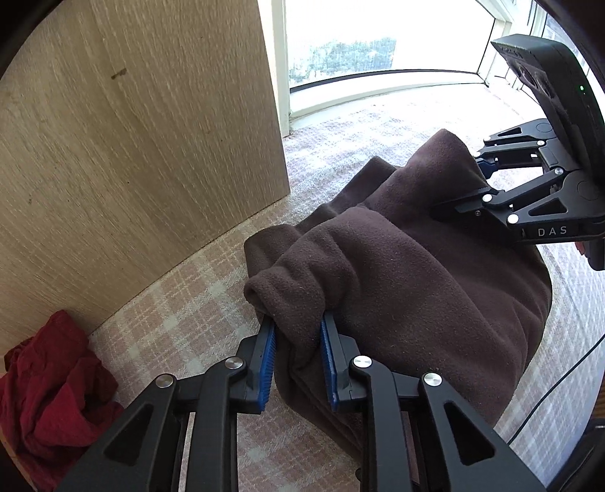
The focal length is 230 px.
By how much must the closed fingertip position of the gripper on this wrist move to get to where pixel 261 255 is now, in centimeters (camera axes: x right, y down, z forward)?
(-2.8, -3.5, 3.9)

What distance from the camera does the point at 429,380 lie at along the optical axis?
0.064 m

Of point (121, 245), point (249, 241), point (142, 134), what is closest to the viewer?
point (142, 134)

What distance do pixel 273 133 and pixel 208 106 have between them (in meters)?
0.053

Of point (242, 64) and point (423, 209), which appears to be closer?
point (242, 64)

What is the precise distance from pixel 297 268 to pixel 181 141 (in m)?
0.099

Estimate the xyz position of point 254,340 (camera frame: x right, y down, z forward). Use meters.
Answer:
(-0.021, 0.038, 0.099)

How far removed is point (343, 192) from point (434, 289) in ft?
0.383

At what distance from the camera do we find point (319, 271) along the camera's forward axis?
0.386 feet

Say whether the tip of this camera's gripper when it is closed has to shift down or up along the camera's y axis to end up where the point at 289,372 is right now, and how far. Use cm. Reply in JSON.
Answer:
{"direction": "down", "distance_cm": 3.0}

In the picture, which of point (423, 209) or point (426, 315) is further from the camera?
point (423, 209)

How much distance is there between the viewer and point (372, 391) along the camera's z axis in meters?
0.063

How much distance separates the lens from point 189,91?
9.2 cm

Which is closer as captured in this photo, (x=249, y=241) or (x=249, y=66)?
(x=249, y=66)

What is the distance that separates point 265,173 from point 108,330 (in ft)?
0.642

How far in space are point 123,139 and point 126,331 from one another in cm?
15.2

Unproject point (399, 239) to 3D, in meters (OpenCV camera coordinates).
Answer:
(0.055, -0.009, 0.121)

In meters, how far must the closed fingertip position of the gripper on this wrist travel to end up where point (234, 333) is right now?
0.054

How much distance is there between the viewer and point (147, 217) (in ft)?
0.419

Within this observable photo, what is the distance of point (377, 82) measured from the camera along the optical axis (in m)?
0.284

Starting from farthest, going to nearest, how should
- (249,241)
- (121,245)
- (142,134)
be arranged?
(249,241)
(121,245)
(142,134)

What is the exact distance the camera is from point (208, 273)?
0.171 m

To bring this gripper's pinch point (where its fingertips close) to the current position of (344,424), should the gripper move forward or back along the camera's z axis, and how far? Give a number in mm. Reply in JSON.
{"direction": "back", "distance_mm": 28}

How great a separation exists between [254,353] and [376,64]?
432mm

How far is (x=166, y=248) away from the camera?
155mm

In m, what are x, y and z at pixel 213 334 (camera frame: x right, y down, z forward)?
(-0.062, 0.056, 0.152)

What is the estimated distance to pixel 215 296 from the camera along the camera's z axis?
164mm
